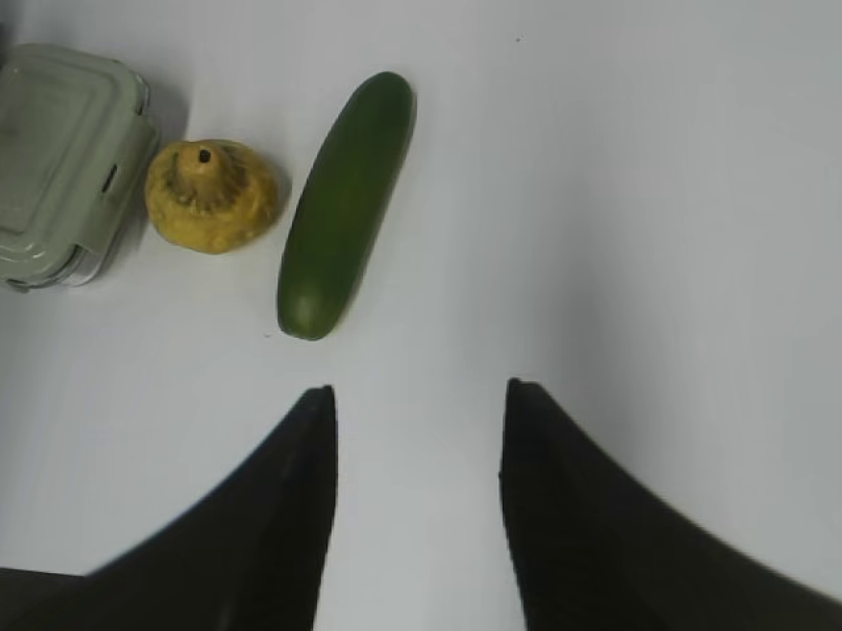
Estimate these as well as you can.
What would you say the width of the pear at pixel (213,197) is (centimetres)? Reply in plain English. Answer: Measured across, the pear at pixel (213,197) comes to 7.8 centimetres.
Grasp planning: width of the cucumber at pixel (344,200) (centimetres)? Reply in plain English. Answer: The cucumber at pixel (344,200) measures 5.0 centimetres across.
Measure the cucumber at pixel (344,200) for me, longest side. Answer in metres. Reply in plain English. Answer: The true length of the cucumber at pixel (344,200), not its pixel size, is 0.177 metres.
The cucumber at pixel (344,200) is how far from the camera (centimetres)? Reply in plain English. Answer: The cucumber at pixel (344,200) sits 37.4 centimetres from the camera.
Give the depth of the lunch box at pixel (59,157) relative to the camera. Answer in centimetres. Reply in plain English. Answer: The lunch box at pixel (59,157) appears at a camera distance of 37.8 centimetres.
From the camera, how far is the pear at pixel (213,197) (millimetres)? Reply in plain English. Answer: Along the camera's viewing axis, the pear at pixel (213,197) is 357 millimetres out.
